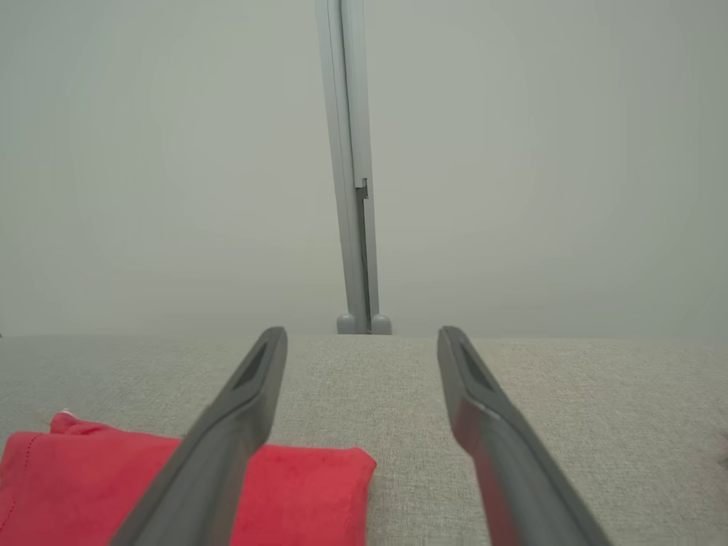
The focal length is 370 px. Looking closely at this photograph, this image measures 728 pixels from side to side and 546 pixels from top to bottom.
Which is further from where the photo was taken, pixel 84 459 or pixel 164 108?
pixel 164 108

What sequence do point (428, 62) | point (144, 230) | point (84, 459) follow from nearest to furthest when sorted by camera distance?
point (84, 459)
point (428, 62)
point (144, 230)

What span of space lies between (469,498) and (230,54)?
716 mm

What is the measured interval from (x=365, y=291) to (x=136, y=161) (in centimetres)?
50.6

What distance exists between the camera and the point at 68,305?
85.5 centimetres

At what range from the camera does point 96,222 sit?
77.3 cm

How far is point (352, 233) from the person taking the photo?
0.71m

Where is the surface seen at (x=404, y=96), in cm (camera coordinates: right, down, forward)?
(6.4, -28.1, 62.0)

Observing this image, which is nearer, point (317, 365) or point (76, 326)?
point (317, 365)

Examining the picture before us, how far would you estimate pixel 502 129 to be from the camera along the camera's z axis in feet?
2.01

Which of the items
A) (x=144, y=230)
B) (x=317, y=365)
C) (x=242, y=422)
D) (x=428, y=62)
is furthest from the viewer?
(x=144, y=230)

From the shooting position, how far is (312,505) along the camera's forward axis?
0.588ft

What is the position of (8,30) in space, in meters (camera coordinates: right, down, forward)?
(-0.659, -0.452, 0.674)

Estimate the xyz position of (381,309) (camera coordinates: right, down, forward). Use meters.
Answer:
(0.034, 0.073, 0.739)

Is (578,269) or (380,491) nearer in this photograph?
(380,491)

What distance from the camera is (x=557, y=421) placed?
0.869ft

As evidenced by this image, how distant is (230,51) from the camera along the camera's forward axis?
63.9cm

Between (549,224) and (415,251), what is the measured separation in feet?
0.74

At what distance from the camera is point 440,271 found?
69.6 cm

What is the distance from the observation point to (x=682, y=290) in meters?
0.64

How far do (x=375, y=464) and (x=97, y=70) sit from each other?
82.9 centimetres

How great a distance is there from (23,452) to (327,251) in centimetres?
56.2

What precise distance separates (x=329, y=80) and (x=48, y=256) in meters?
0.74
